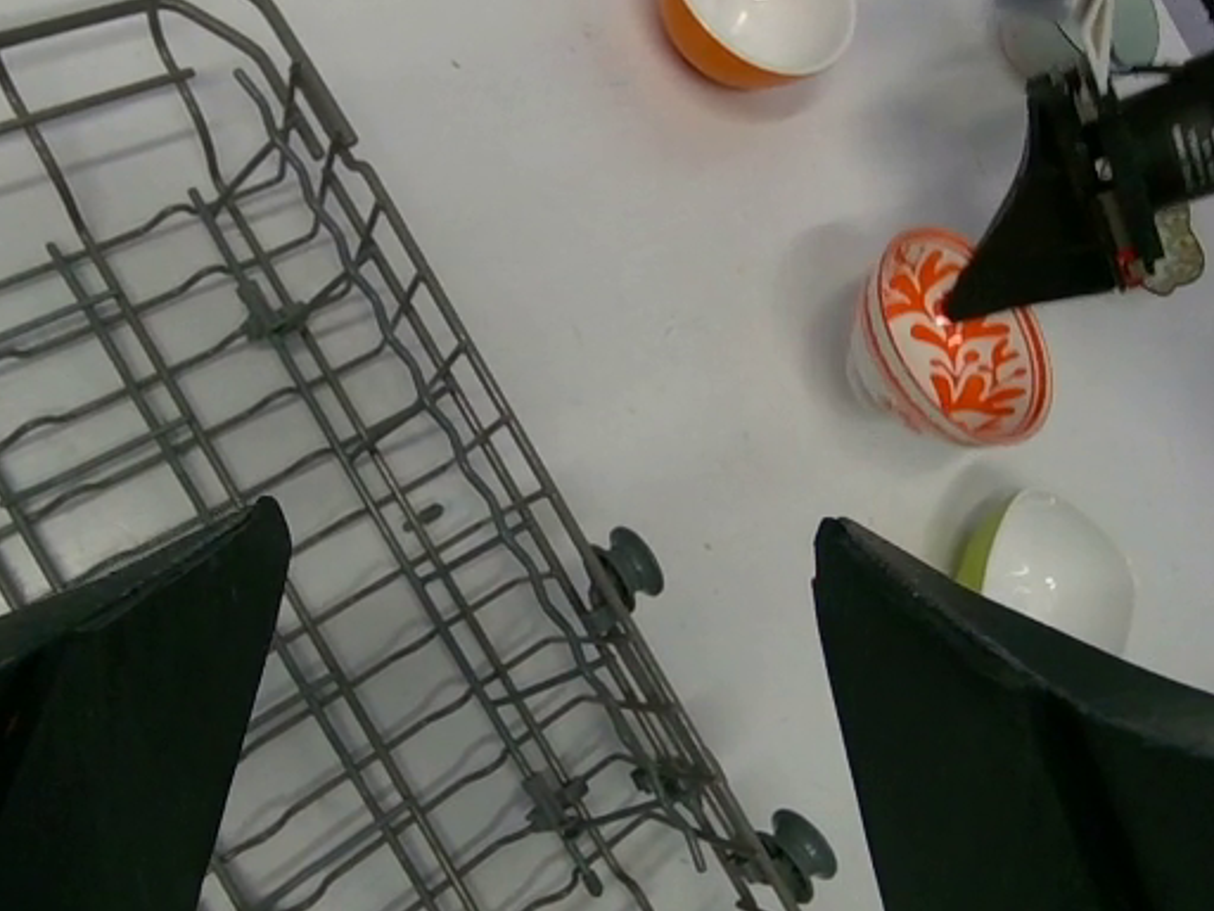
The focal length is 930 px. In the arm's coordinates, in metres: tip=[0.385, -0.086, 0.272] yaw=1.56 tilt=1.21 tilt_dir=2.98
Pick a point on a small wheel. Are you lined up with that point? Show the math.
Small wheel: pixel (795, 845)
Spot straight below the gripper: (334, 638)
Gap right in the image ≈ 0.157 m
Gap up in the image ≈ -0.072 m
Image right, in the arm's axes = (cos(yaw), sin(yaw)) = (cos(1.56), sin(1.56)) = (0.011, 1.000)
Image up, in the arm's axes = (-sin(yaw), cos(yaw)) = (-1.000, 0.011)
Move = gap right × image right + gap up × image up = 0.157 × (0.011, 1.000) + (-0.072) × (-1.000, 0.011) = (0.074, 0.156) m
New position = tip + move = (0.385, -0.086) + (0.074, 0.156) = (0.459, 0.070) m
Length of the move = √(0.074² + 0.156²) = 0.173 m
Lined up (within 0.02 m)? 0.173 ≥ 0.02, so no
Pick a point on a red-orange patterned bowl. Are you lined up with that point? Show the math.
Red-orange patterned bowl: pixel (970, 383)
Spot straight below the gripper: (334, 638)
Gap right in the image ≈ 0.299 m
Gap up in the image ≈ 0.135 m
Image right, in the arm's axes = (cos(yaw), sin(yaw)) = (cos(1.56), sin(1.56)) = (0.011, 1.000)
Image up, in the arm's axes = (-sin(yaw), cos(yaw)) = (-1.000, 0.011)
Move = gap right × image right + gap up × image up = 0.299 × (0.011, 1.000) + 0.135 × (-1.000, 0.011) = (-0.132, 0.300) m
New position = tip + move = (0.385, -0.086) + (-0.132, 0.300) = (0.253, 0.214) m
Length of the move = √((-0.132)² + 0.300²) = 0.328 m
Lined up (within 0.02 m)? 0.328 ≥ 0.02, so no
